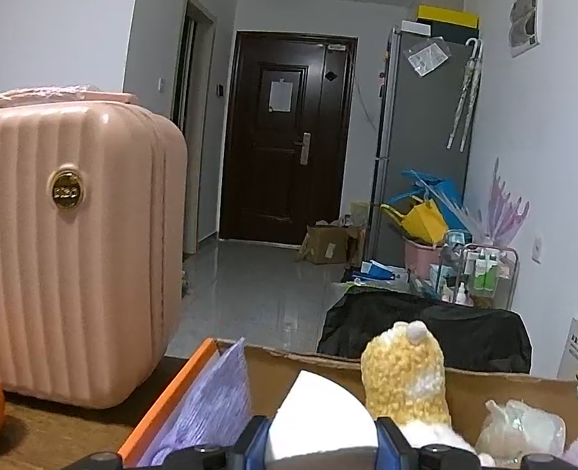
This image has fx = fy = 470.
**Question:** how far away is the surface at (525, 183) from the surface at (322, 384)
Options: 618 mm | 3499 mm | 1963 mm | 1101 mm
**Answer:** 1963 mm

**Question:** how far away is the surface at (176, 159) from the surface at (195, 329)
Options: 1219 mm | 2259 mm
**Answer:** 2259 mm

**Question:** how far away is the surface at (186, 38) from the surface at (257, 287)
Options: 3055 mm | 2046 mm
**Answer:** 2046 mm

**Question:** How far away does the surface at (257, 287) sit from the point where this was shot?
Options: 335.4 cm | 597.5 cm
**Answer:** 335.4 cm

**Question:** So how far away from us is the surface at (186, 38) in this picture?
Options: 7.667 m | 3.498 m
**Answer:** 3.498 m

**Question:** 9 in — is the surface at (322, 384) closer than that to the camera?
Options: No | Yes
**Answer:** Yes

